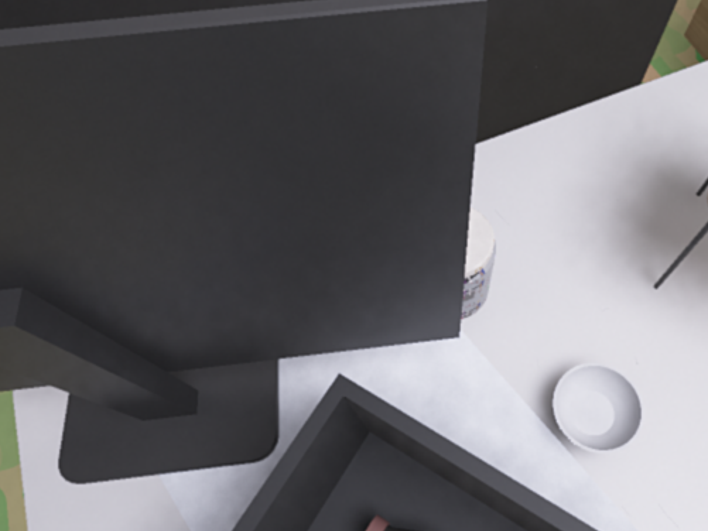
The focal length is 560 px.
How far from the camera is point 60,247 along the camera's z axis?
1.104ft

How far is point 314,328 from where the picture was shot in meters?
0.476

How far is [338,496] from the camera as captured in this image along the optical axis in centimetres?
55.1

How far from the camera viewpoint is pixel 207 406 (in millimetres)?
606

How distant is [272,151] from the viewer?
10.47 inches

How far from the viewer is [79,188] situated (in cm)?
28.7

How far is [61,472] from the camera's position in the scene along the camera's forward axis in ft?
1.965

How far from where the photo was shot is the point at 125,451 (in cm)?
59.8
